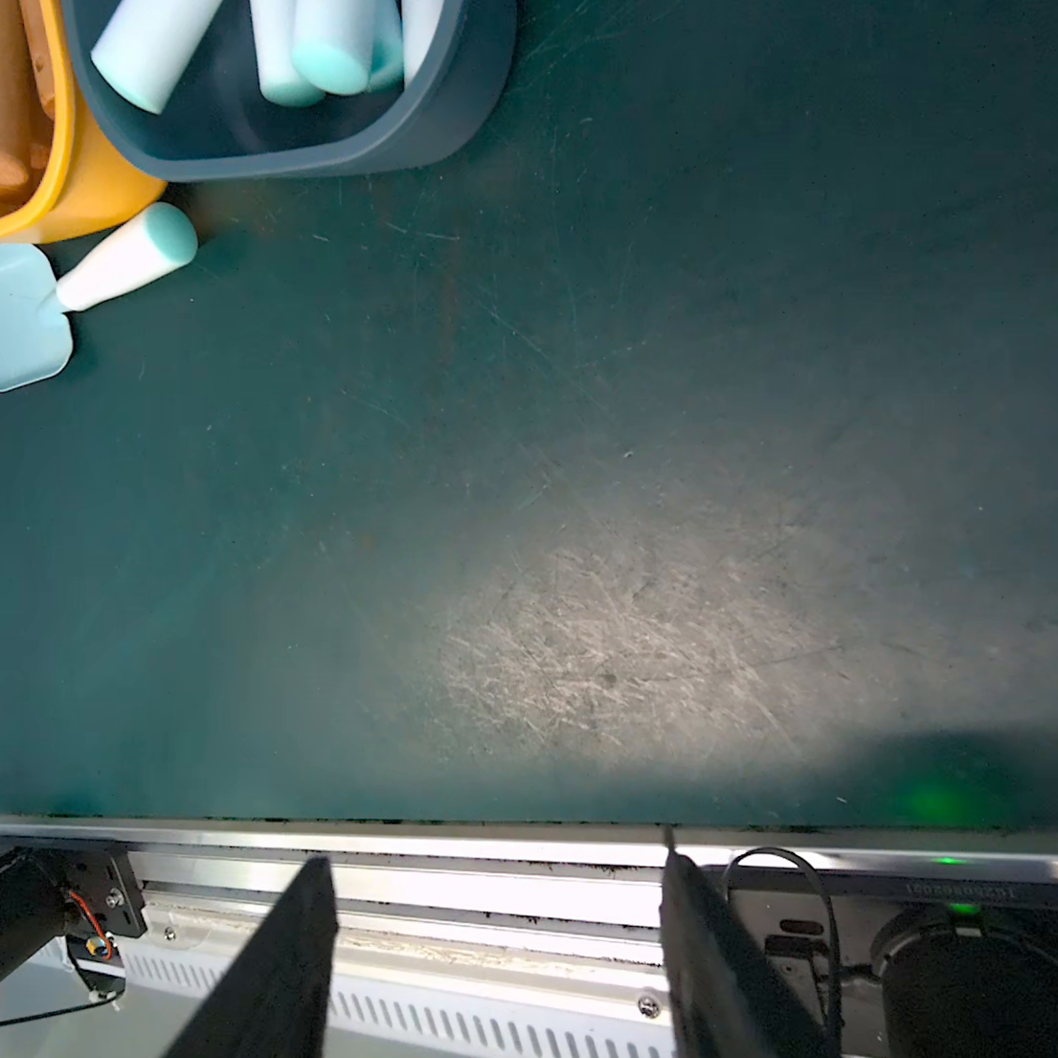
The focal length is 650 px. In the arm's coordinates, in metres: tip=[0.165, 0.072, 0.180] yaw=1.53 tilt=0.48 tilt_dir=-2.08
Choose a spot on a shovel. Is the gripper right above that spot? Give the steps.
Shovel: pixel (14, 305)
Where the gripper would land: (691, 573)
Gap right in the image ≈ -0.379 m
Gap up in the image ≈ 0.101 m
Image right, in the arm's axes = (cos(yaw), sin(yaw)) = (cos(1.53), sin(1.53)) = (0.041, 0.999)
Image up, in the arm's axes = (-sin(yaw), cos(yaw)) = (-0.999, 0.041)
Move = gap right · image right + gap up · image up = -0.379 · (0.041, 0.999) + 0.101 · (-0.999, 0.041) = (-0.116, -0.374) m
Goal = tip + move = (0.165, 0.072) + (-0.116, -0.374) = (0.049, -0.302) m
Length of the move = √((-0.116)² + (-0.374)²) = 0.392 m
Lined up (within 0.02 m)? 0.392 ≥ 0.02, so no
